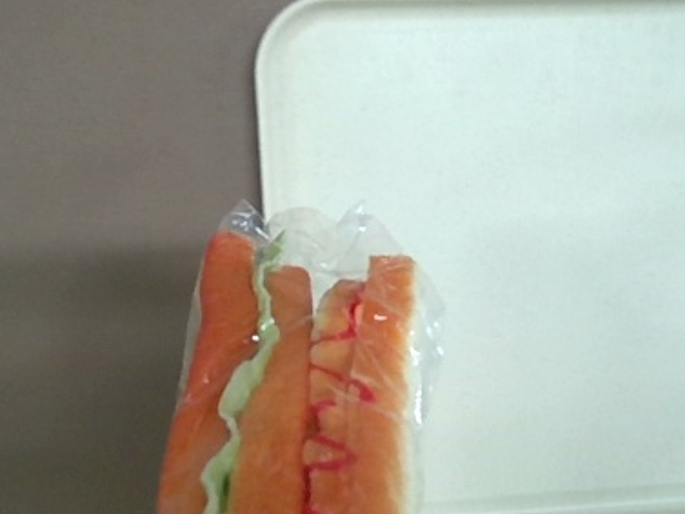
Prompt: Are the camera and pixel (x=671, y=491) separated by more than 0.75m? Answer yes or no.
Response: No.

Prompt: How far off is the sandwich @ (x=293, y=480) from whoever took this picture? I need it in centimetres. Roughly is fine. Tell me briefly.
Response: The distance from the camera to the sandwich @ (x=293, y=480) is 11cm.

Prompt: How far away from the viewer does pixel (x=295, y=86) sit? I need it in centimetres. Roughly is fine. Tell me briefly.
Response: The distance between the lens and pixel (x=295, y=86) is 32cm.

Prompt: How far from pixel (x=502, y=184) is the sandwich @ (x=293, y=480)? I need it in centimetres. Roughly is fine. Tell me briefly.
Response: Taking depth into account, the sandwich @ (x=293, y=480) and pixel (x=502, y=184) are 25cm apart.

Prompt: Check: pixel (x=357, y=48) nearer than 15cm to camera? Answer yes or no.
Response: No.

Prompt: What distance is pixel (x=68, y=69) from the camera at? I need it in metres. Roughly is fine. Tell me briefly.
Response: In this image, the depth of pixel (x=68, y=69) is roughly 0.32m.

